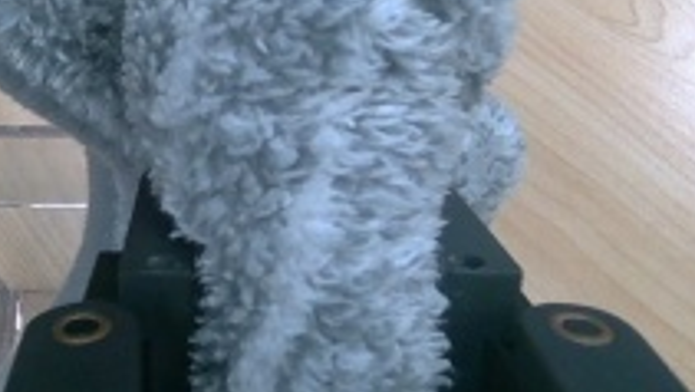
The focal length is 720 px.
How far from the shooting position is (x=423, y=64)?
0.077m

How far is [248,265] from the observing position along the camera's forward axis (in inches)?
2.96

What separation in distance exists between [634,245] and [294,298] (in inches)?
9.92

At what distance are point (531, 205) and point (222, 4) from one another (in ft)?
0.787

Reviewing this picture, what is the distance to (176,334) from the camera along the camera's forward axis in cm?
7.7

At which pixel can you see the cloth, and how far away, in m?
(301,189), 0.074 m

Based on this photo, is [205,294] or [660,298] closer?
[205,294]

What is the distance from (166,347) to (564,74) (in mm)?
279

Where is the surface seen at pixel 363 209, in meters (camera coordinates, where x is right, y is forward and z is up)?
(0.001, 0.076, -0.001)

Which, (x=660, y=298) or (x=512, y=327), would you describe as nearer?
(x=512, y=327)

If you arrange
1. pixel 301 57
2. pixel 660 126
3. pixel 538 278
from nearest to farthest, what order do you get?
1. pixel 301 57
2. pixel 538 278
3. pixel 660 126

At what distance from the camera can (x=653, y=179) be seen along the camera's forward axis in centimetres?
31.2

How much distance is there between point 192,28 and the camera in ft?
0.243

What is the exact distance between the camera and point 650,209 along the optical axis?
307 millimetres

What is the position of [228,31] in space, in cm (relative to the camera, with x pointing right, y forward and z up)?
(-1.2, 7.3, 1.7)

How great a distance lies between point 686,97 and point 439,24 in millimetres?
288

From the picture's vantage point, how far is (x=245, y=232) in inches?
2.95

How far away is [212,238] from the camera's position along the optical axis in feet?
0.250
